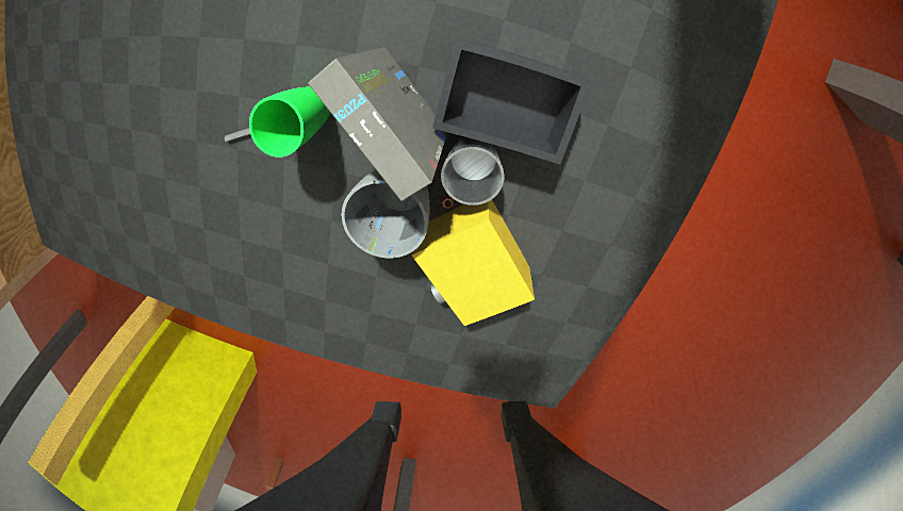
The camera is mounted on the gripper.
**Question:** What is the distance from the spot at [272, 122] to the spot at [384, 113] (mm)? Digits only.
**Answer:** 131

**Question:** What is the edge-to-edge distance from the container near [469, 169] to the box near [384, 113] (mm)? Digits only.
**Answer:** 8

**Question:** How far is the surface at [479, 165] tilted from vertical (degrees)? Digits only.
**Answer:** 90

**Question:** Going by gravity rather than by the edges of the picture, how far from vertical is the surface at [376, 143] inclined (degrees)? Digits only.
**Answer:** 90

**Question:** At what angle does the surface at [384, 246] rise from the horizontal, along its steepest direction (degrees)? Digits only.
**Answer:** 87

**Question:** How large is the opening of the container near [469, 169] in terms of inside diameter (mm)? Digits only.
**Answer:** 45

